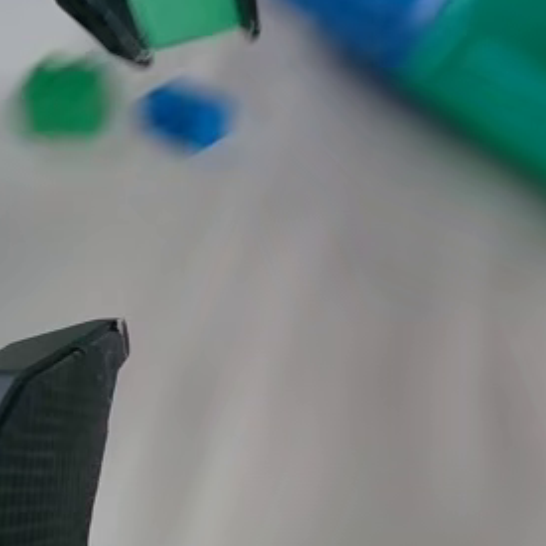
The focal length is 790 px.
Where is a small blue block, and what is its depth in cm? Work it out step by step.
Position in the image: (183, 112)
Endpoints: (145, 96), (225, 132)
Span in pixels = √((225 - 145)² + (132 - 96)²) = 88 px
Actual span ≈ 3.5 cm
Depth = focal length · actual span / span in pixels = 790 · 3.5 / 88 = 31.4 cm
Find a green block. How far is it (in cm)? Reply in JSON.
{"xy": [183, 2], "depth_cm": 23.0}
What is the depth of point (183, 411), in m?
0.207
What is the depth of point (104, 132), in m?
0.316
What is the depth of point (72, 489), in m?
0.082
